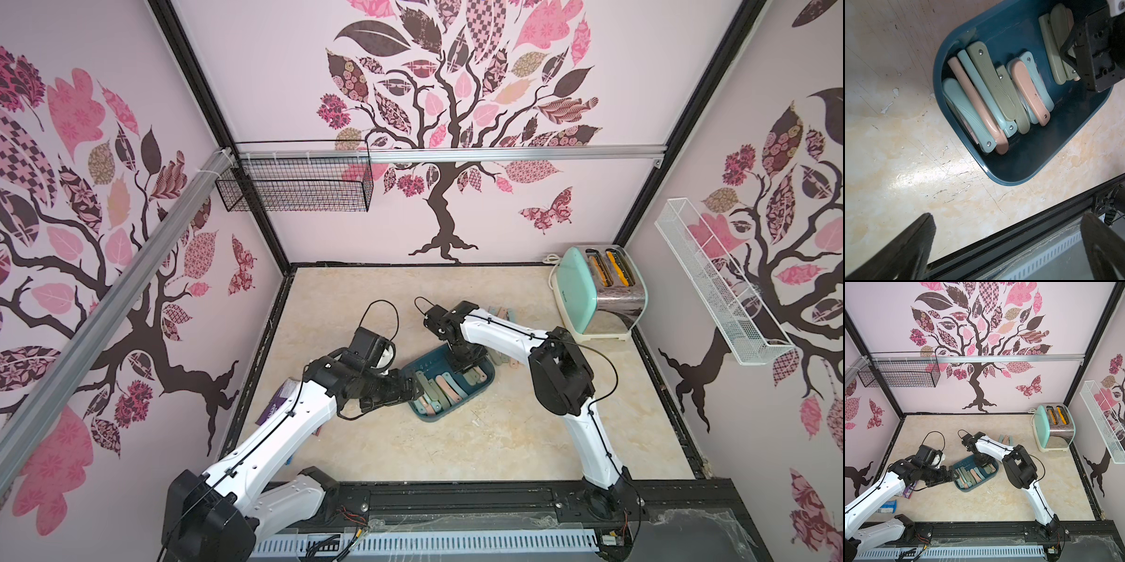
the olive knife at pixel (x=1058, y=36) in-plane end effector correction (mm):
right: 78, then up: 106
